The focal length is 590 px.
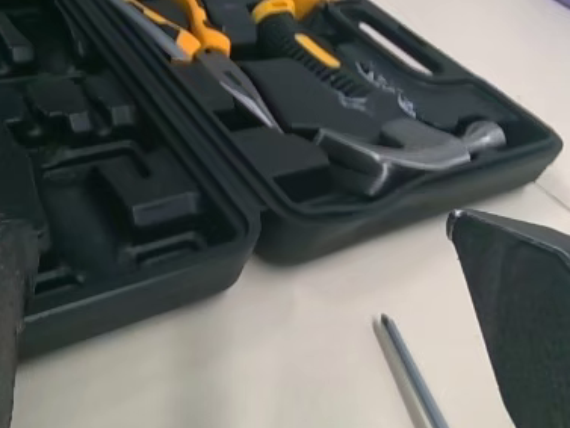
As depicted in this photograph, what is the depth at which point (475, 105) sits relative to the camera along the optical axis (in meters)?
0.33

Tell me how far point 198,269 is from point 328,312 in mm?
58

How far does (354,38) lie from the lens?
0.35 m

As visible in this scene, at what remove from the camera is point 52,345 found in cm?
17.6

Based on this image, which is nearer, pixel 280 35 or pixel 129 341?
pixel 129 341

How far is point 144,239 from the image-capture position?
0.704ft

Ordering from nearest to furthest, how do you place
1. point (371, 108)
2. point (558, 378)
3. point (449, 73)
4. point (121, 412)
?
1. point (558, 378)
2. point (121, 412)
3. point (371, 108)
4. point (449, 73)

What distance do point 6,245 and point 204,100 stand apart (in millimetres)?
200

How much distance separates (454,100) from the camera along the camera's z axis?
1.088 ft

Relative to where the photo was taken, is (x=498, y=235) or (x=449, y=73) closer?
(x=498, y=235)

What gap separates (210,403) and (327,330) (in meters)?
0.05

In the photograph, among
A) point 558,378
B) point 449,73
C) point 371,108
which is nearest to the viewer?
point 558,378

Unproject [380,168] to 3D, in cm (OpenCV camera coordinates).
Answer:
(4.1, -2.0, 26.8)

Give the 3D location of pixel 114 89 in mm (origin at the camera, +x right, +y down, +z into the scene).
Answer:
(-78, -56, 259)

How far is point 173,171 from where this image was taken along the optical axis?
0.755 ft

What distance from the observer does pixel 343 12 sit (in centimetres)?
38.6

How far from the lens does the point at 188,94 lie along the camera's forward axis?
260 millimetres

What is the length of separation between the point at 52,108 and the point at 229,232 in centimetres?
9.6

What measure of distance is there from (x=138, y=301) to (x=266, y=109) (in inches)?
4.91

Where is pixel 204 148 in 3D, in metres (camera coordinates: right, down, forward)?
(-0.033, -0.026, 0.237)

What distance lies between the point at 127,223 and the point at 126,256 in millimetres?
13

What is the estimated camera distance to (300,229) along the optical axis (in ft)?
0.72
